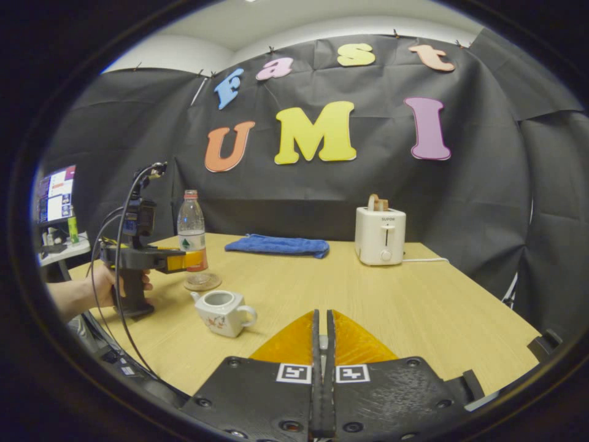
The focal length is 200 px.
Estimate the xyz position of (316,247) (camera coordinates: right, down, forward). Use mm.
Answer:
(69, 97, 616)

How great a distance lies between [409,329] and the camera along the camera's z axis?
8.15 inches

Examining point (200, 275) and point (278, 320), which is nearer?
point (278, 320)

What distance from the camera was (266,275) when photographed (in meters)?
0.47

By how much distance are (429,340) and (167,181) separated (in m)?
1.39

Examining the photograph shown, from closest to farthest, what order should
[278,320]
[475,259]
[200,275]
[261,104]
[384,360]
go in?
[384,360], [278,320], [200,275], [475,259], [261,104]

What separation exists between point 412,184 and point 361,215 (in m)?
0.26

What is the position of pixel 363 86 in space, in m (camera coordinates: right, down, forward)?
(0.265, -0.677, 0.623)

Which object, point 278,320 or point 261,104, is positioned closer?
point 278,320

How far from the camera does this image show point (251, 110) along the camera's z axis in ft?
2.90

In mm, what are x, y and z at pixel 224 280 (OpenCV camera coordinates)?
(-173, 158, 432)

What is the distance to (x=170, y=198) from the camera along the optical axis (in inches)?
41.67

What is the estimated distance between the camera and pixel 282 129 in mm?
809

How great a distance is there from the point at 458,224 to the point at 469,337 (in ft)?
1.84

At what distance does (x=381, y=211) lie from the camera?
0.54 meters

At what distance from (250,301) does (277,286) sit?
82 millimetres

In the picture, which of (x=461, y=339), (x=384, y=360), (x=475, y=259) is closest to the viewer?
(x=384, y=360)

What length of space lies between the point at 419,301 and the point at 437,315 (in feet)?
0.19

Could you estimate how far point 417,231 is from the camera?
636 mm

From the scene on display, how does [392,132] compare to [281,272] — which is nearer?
[281,272]

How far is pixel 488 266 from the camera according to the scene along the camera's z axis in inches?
17.51

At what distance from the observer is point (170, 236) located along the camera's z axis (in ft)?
3.45

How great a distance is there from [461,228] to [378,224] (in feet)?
1.30
